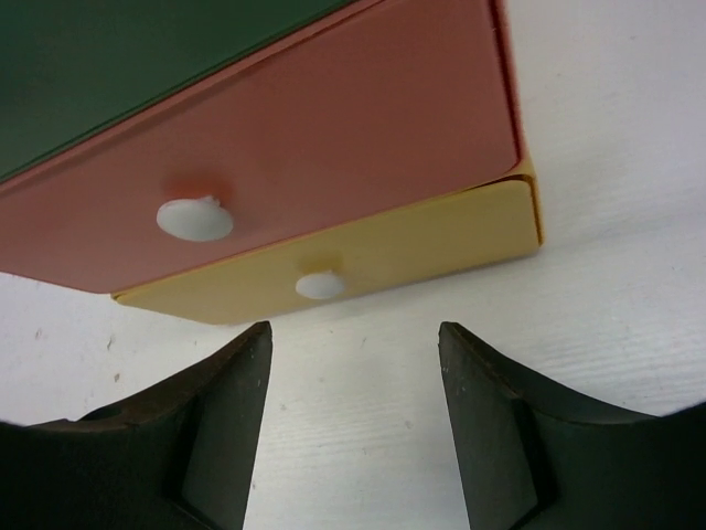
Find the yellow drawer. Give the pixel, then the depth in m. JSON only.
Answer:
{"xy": [386, 248], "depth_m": 0.173}

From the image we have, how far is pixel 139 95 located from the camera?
9.0cm

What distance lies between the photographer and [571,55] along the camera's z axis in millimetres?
216

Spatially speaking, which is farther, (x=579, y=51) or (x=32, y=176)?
(x=579, y=51)

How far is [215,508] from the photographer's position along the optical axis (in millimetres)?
93

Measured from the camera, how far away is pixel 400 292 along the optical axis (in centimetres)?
21.6

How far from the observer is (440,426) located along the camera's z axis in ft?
0.619

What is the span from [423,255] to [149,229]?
0.104 m

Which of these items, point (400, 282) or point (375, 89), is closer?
point (375, 89)

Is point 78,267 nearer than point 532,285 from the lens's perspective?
Yes

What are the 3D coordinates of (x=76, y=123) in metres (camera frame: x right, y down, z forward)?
(-0.063, -0.032, 0.095)

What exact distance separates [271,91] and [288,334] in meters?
0.166

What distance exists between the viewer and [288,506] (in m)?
0.208

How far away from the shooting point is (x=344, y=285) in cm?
20.5

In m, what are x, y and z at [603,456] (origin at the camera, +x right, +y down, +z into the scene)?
(0.029, 0.022, 0.051)

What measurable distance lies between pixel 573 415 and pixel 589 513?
16 mm

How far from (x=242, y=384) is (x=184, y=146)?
6.2 centimetres

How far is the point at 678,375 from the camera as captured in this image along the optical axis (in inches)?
6.23
